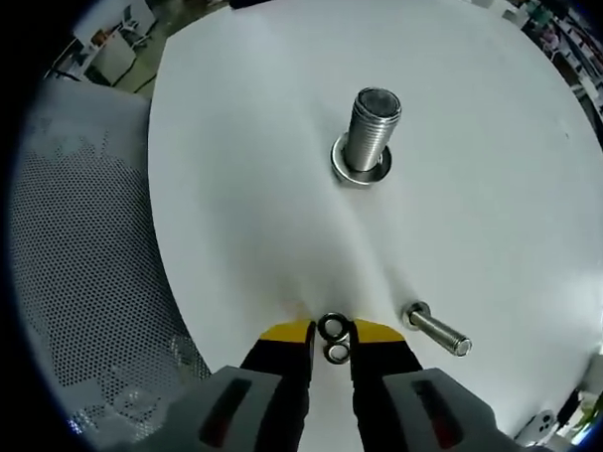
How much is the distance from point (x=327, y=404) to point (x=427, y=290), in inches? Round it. The estimated distance from point (x=427, y=290) to point (x=327, y=404) is 4in.
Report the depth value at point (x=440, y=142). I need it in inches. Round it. Measured from the camera, point (x=440, y=142) is 5in away.
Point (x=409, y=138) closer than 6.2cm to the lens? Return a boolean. false
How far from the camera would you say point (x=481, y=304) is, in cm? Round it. Relative to the camera, point (x=481, y=304) sits at a depth of 11cm.
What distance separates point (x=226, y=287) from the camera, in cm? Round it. Point (x=226, y=287) lies at roughly 13cm from the camera.
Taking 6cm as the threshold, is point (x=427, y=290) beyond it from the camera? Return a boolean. true
